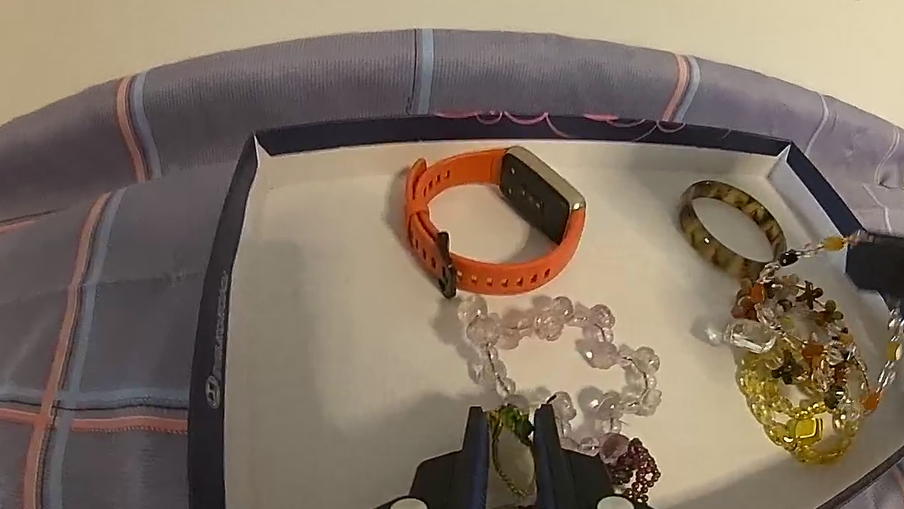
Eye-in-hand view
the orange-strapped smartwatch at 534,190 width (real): 7 centimetres
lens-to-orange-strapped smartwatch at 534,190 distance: 18 centimetres
